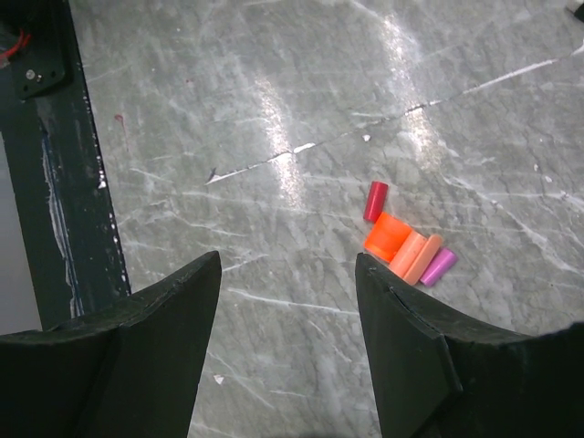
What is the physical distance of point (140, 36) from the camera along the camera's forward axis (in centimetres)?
34.9

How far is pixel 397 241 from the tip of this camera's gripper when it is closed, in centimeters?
13.8

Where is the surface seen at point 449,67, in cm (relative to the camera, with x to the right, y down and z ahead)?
(11.3, -11.2, 26.6)

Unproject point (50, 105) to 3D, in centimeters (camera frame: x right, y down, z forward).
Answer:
(-26.4, -11.9, 37.8)

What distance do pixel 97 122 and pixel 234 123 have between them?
156 millimetres

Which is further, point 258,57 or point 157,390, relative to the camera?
point 258,57

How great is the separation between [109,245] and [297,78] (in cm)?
24.3

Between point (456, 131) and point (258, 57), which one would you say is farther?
point (258, 57)

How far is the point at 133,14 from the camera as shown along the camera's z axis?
13.87 inches

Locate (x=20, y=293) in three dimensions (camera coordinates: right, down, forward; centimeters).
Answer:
(-30.2, 8.3, 38.5)

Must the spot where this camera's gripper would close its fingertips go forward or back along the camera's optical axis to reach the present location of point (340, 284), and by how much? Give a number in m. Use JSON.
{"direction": "forward", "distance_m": 0.139}

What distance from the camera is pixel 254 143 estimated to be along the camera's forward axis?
31.2 centimetres

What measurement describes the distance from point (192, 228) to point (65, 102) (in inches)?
8.00

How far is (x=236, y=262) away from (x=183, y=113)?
0.147 m

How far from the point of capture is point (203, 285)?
0.126 meters

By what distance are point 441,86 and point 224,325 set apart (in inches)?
10.41

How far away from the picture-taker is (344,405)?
286mm

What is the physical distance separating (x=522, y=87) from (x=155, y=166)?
12.28 inches

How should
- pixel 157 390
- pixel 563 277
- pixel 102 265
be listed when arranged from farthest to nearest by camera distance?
1. pixel 102 265
2. pixel 563 277
3. pixel 157 390

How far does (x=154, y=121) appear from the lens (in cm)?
34.3

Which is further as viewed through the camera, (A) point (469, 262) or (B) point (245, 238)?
(B) point (245, 238)

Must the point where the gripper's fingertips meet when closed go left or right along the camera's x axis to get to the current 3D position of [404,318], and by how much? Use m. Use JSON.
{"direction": "right", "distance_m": 0.029}

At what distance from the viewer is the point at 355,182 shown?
28.6 centimetres

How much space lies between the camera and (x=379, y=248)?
0.873 feet

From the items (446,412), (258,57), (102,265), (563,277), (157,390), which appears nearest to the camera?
(446,412)

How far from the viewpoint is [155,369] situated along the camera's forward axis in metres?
0.085

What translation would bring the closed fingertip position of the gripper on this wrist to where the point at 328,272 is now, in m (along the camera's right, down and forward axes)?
(0.029, 0.026, 0.142)
